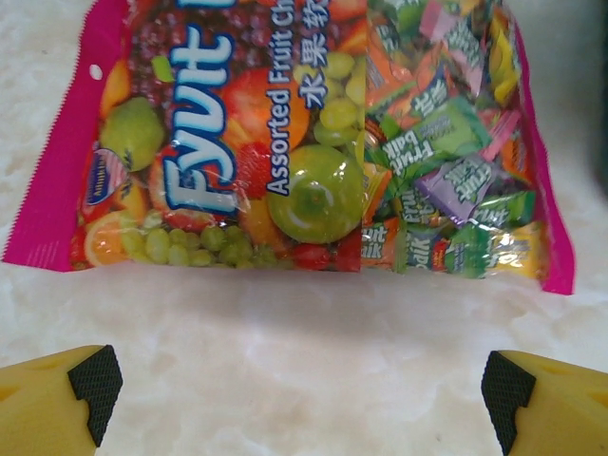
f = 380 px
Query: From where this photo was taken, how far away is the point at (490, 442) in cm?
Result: Looking through the camera, the point at (490, 442) is about 16.0 centimeters away.
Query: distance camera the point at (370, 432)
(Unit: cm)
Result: The estimated depth of the point at (370, 432) from the camera is 16.7 centimeters.
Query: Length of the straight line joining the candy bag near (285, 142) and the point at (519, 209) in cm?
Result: The distance of the candy bag near (285, 142) from the point at (519, 209) is about 10.5 centimeters.
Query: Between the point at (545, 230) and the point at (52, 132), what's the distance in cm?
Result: From the point at (545, 230) to the point at (52, 132) it is 23.8 centimeters.
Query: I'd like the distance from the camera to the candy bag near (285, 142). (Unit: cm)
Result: The image puts the candy bag near (285, 142) at a depth of 16.1 centimeters.
